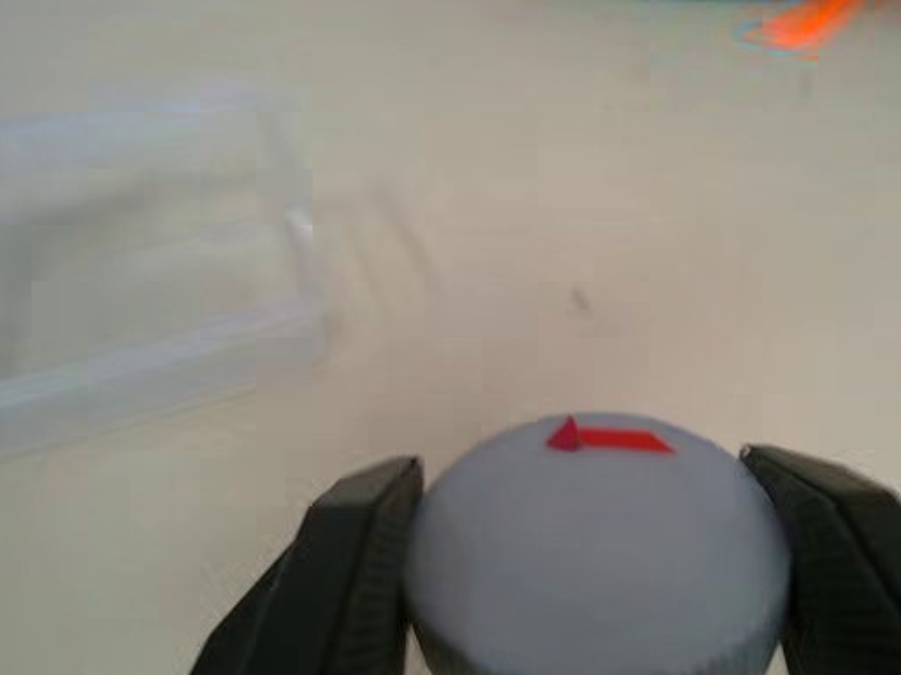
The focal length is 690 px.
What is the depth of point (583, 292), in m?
0.22
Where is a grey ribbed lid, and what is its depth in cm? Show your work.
Pixel: (598, 587)
Edge pixels: (406, 579), (787, 579)
Size in the image = 787 - 406 = 381 px
Real size ≈ 4.5 cm
Distance from the camera = focal length × real size / size in the image = 690 × 4.5 / 381 = 8.1 cm
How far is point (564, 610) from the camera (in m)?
0.07
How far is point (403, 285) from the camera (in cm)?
22.8
